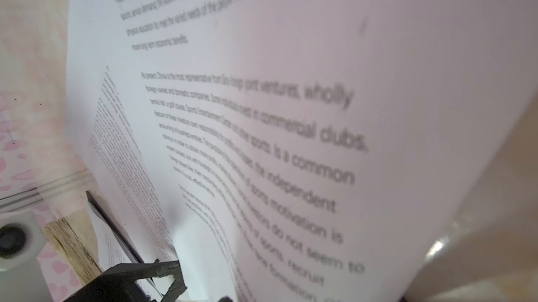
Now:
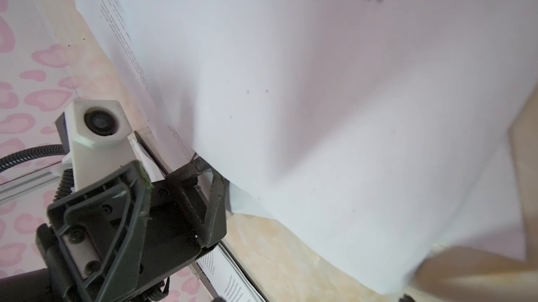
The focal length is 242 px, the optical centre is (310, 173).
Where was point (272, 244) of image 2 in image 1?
out of view
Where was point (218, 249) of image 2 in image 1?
out of view
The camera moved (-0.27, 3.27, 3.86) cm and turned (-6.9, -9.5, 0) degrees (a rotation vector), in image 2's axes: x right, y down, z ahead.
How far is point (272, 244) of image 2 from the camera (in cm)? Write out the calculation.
Same point in image 1: out of view, so can't triangulate
Depth by eye ≈ 18.1 cm
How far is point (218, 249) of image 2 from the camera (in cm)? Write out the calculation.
Same point in image 1: out of view, so can't triangulate
Depth by eye ≈ 29.5 cm
